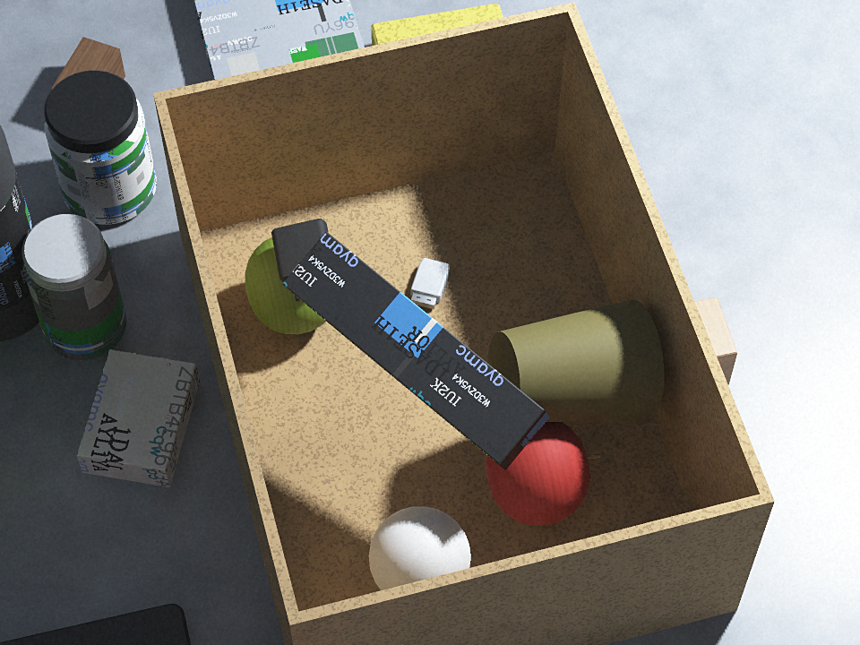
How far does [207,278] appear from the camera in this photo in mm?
1291

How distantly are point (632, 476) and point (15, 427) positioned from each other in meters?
0.438

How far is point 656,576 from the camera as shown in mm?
1263

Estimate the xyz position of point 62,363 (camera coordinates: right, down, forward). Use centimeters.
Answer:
(-26.6, 2.9, 145.4)

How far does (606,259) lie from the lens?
4.802 feet

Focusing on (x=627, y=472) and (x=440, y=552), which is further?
(x=627, y=472)

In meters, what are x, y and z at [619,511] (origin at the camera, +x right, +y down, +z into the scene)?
(0.131, 0.130, 1.392)

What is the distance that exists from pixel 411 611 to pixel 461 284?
348mm

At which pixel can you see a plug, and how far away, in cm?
[429, 283], 147.3 cm

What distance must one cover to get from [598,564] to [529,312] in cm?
29.7

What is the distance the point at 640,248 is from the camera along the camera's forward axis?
4.452 feet

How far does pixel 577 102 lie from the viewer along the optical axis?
4.718ft

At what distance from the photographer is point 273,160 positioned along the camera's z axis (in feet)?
4.783

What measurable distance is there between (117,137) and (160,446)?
22.4 centimetres

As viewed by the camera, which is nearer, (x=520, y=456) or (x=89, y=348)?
(x=520, y=456)

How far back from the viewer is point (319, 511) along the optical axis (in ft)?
4.563

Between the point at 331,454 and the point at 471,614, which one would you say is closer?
the point at 471,614

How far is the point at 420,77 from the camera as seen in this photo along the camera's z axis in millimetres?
1421

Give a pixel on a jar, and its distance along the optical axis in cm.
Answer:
(73, 287), 136.9 cm
